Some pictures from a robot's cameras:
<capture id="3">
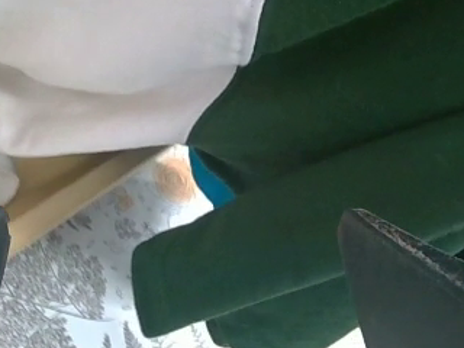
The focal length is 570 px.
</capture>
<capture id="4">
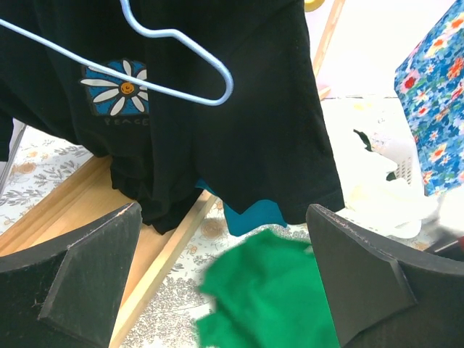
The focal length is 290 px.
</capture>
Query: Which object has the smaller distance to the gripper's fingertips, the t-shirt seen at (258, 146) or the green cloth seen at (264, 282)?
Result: The t-shirt.
